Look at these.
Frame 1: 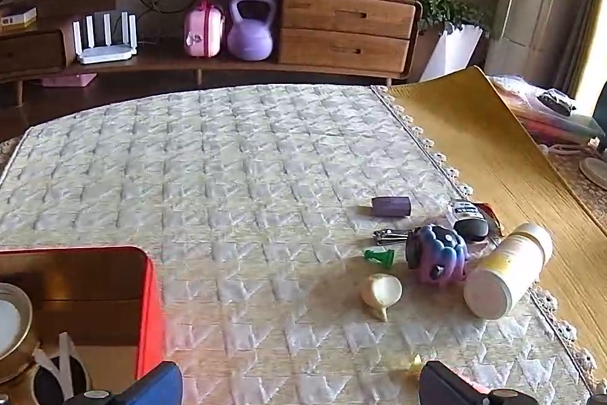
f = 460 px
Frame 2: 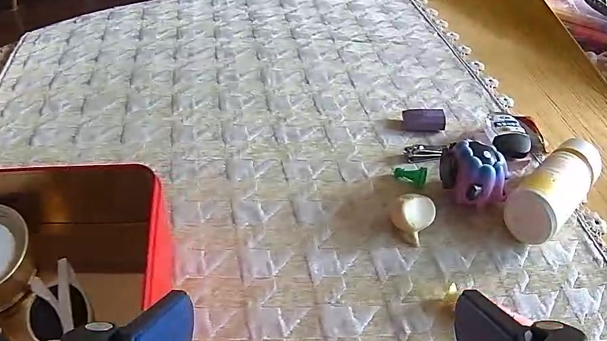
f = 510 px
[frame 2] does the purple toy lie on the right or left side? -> right
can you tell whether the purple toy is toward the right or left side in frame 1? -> right
